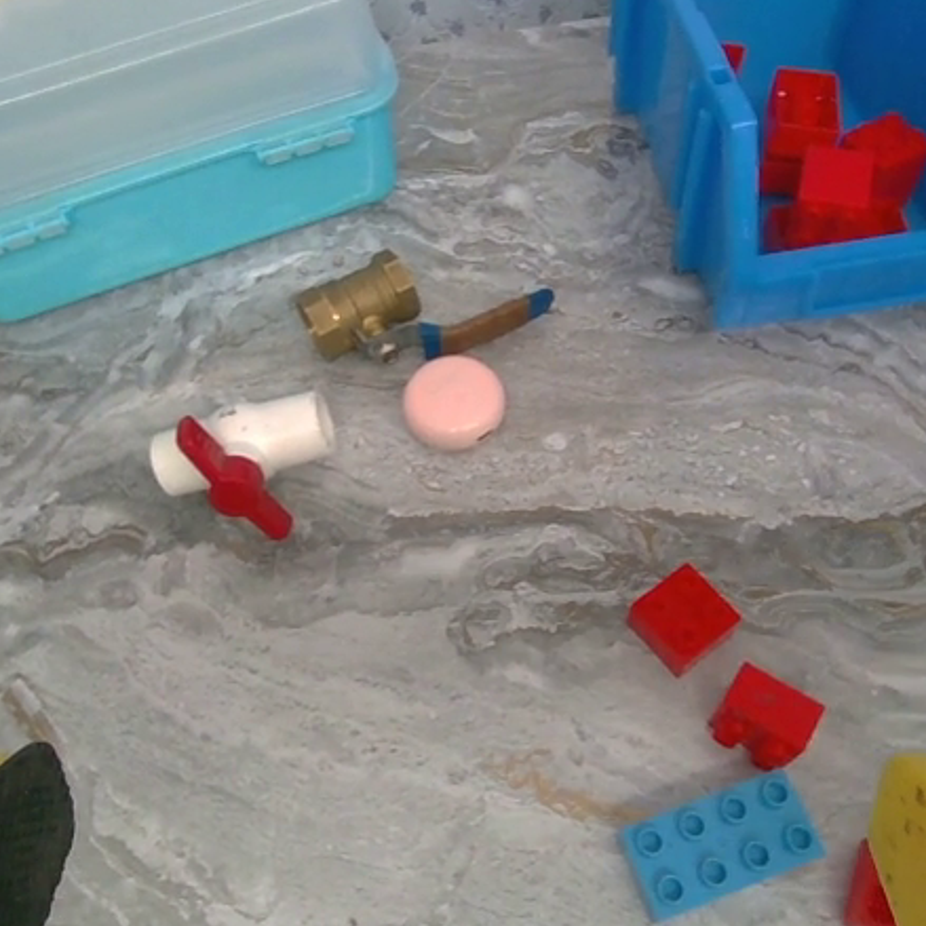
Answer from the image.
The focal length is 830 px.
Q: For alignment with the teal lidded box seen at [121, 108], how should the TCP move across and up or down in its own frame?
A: Left by 16 cm, up by 7 cm
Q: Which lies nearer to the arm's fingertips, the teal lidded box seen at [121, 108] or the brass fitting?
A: The brass fitting
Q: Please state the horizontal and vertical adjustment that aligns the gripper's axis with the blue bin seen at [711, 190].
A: Right by 12 cm, up by 3 cm
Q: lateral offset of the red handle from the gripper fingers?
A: Left by 9 cm
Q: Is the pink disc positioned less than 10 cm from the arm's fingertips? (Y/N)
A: N
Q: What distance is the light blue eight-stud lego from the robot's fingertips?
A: 23 cm
